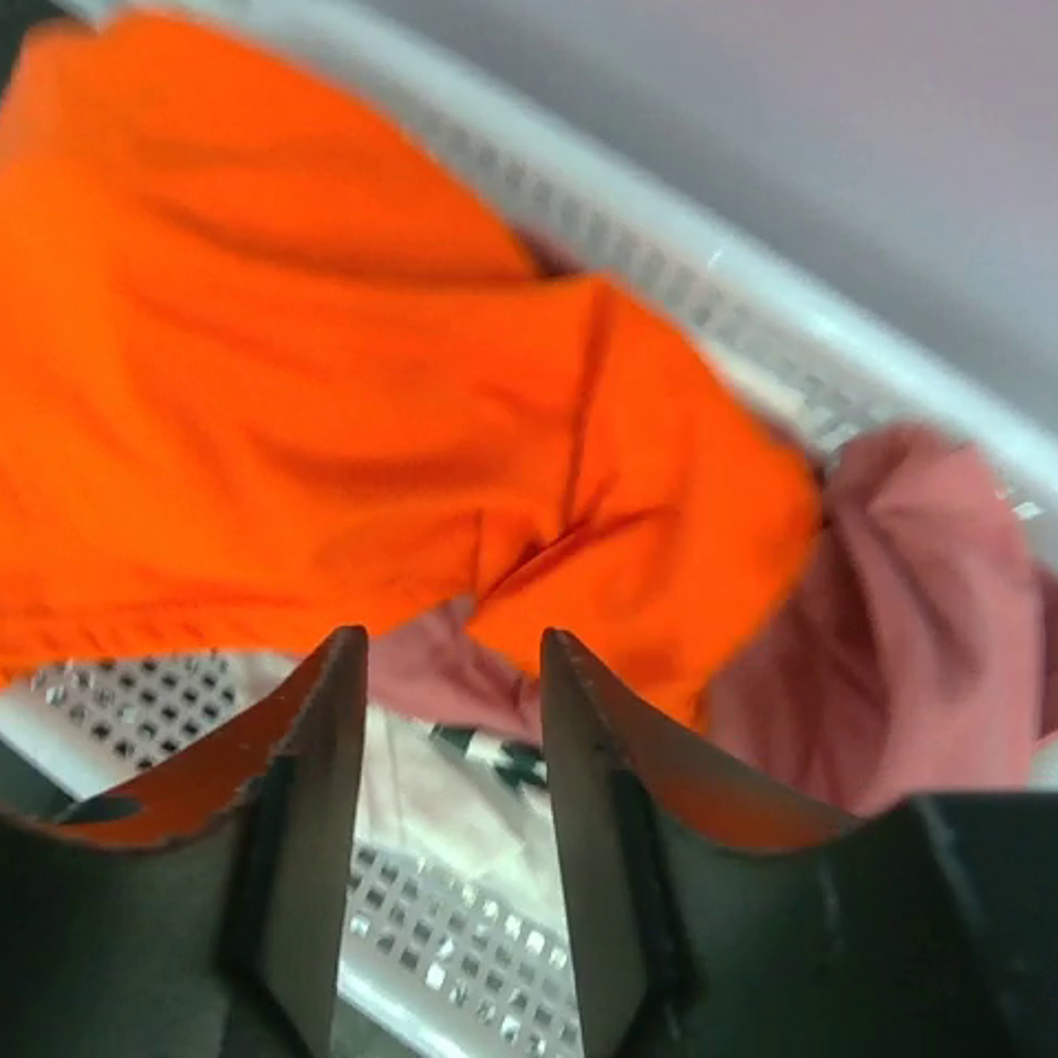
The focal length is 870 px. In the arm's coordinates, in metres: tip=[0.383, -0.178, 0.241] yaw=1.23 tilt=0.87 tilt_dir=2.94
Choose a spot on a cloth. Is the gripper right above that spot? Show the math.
Cloth: pixel (272, 397)
Where the gripper would land: (520, 595)
Offset right in the picture ≈ -0.070 m
Offset up in the picture ≈ 0.059 m
Picture right, in the arm's axes = (cos(yaw), sin(yaw)) = (cos(1.23), sin(1.23)) = (0.334, 0.942)
Picture up, in the arm's axes = (-sin(yaw), cos(yaw)) = (-0.942, 0.334)
Move = offset right × picture right + offset up × picture up = -0.070 × (0.334, 0.942) + 0.059 × (-0.942, 0.334) = (-0.079, -0.046) m
Target = tip + move = (0.383, -0.178) + (-0.079, -0.046) = (0.304, -0.224) m
Length of the move = √((-0.079)² + (-0.046)²) = 0.091 m
Lined up (within 0.02 m)? 0.091 ≥ 0.02, so no
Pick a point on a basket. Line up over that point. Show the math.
Basket: pixel (444, 964)
Where the gripper would land: (520, 595)
Offset right in the picture ≈ -0.031 m
Offset up in the picture ≈ -0.132 m
Picture right, in the arm's axes = (cos(yaw), sin(yaw)) = (cos(1.23), sin(1.23)) = (0.334, 0.942)
Picture up, in the arm's axes = (-sin(yaw), cos(yaw)) = (-0.942, 0.334)
Move = offset right × picture right + offset up × picture up = -0.031 × (0.334, 0.942) + (-0.132) × (-0.942, 0.334) = (0.114, -0.073) m
Target = tip + move = (0.383, -0.178) + (0.114, -0.073) = (0.497, -0.251) m
Length of the move = √(0.114² + (-0.073)²) = 0.135 m
Lined up already (within 0.02 m)? 0.135 ≥ 0.02, so no
